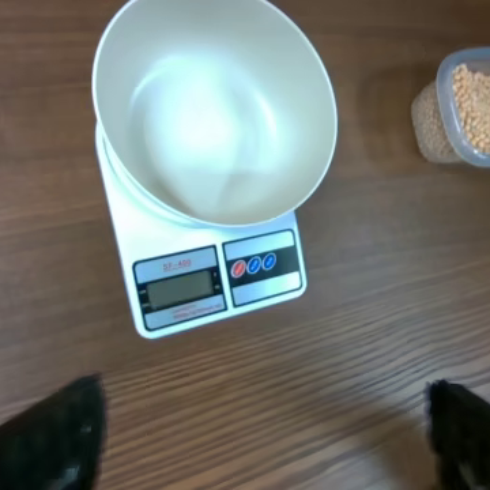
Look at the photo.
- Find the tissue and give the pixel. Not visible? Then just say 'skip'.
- skip
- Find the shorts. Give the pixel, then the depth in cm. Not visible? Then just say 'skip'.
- skip
